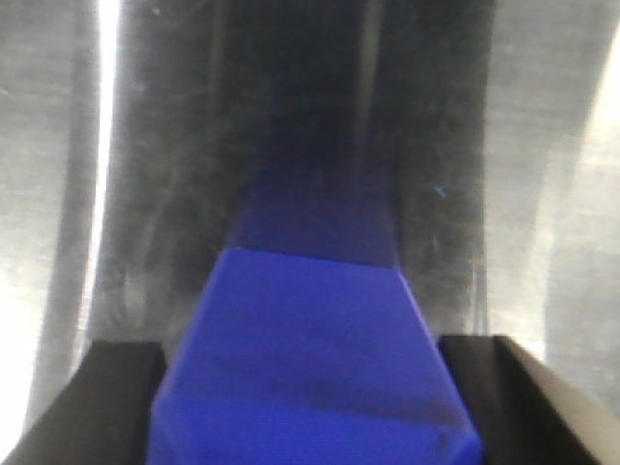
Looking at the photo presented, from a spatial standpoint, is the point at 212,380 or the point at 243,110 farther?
the point at 243,110

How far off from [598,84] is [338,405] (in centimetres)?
10.0

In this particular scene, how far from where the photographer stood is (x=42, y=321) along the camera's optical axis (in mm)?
155

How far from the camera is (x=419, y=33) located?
0.455ft

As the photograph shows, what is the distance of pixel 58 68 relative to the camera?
0.139 meters

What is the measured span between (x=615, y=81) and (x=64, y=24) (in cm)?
12.2

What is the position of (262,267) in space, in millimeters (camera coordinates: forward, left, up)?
(139, 10, -8)

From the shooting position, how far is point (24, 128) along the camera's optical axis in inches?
5.58

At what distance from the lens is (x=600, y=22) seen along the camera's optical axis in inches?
5.34

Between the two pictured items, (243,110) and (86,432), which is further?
(243,110)

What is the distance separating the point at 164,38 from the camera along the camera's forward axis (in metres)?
0.138

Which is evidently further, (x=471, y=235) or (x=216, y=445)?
(x=471, y=235)

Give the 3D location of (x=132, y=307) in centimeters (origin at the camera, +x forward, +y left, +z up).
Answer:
(15.4, 4.4, -1.8)

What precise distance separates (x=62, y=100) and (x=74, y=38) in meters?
0.014

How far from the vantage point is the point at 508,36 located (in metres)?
0.136

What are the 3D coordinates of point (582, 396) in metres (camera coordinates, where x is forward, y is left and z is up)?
(0.091, -0.039, -0.023)

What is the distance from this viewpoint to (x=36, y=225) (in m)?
0.148

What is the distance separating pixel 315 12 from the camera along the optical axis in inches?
5.37

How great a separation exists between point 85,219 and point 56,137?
0.020m

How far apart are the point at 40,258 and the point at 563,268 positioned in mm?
124
